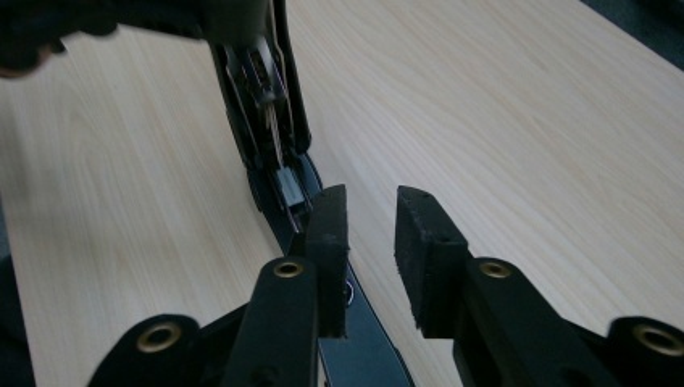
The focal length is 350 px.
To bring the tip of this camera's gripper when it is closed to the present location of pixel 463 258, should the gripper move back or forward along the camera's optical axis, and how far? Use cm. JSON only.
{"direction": "back", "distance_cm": 3.9}

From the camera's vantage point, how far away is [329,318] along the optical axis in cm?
7.9

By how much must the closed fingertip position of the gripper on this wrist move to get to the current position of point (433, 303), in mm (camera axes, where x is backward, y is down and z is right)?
(37, 17, 11)

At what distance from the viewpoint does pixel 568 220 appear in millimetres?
274

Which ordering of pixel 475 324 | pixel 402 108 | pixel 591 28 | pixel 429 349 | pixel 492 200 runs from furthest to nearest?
pixel 591 28 > pixel 402 108 > pixel 492 200 > pixel 429 349 > pixel 475 324

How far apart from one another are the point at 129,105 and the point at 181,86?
0.162 feet

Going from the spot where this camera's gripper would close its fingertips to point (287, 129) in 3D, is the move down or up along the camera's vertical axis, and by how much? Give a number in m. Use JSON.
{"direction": "up", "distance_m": 0.047}

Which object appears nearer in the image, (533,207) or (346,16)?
(533,207)

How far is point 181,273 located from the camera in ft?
0.834

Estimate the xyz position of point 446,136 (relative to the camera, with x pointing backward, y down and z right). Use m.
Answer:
(-0.310, -0.050, 0.093)

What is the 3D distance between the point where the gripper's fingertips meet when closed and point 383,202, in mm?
170

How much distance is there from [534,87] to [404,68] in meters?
0.127

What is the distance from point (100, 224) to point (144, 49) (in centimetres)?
19.4

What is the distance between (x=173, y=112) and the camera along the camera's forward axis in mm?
321

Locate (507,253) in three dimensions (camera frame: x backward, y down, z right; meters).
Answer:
(-0.262, 0.046, 0.124)

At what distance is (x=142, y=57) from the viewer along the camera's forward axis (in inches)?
13.85

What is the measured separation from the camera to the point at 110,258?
0.847ft

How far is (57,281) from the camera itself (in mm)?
251

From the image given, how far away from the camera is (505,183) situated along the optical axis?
0.950 ft

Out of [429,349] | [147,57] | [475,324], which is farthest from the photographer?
[147,57]

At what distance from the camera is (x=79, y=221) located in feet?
0.891

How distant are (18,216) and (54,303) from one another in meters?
0.084

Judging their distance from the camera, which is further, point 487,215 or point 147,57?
point 147,57

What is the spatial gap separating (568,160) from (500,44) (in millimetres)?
146

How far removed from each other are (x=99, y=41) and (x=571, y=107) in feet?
1.566

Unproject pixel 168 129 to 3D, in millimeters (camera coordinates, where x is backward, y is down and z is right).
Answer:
(-312, -57, -154)

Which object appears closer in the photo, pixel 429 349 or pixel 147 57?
pixel 429 349
